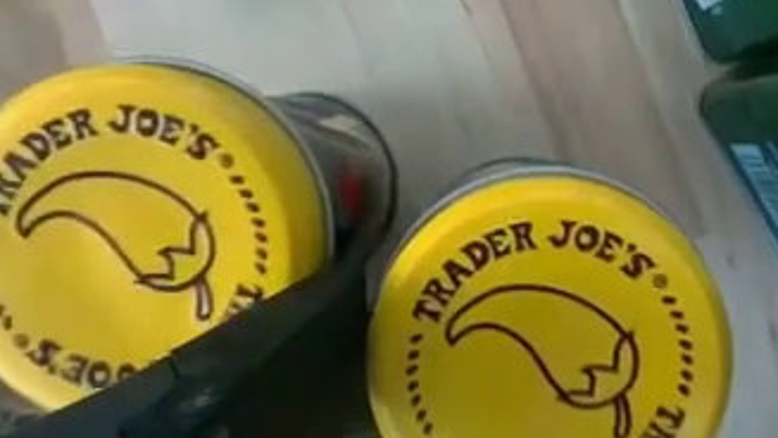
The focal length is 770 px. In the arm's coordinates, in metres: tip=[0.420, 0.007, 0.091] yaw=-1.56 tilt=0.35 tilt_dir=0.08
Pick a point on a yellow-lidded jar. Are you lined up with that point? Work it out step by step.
Yellow-lidded jar: pixel (546, 346)
Where the gripper would land: (571, 290)
Error right in the picture ≈ -0.004 m
Error up in the picture ≈ -0.006 m
Picture right, in the arm's axes = (cos(yaw), sin(yaw)) = (cos(-1.56), sin(-1.56)) = (0.011, -1.000)
Picture up, in the arm's axes = (-sin(yaw), cos(yaw)) = (1.000, 0.011)
Move = error right · picture right + error up · picture up = -0.004 · (0.011, -1.000) + (-0.006) · (1.000, 0.011) = (-0.006, 0.004) m
Target = tip + move = (0.420, 0.007) + (-0.006, 0.004) = (0.414, 0.011) m
Length of the move = √((-0.006)² + 0.004²) = 0.007 m
Lined up (within 0.02 m)? 0.007 < 0.02, so yes
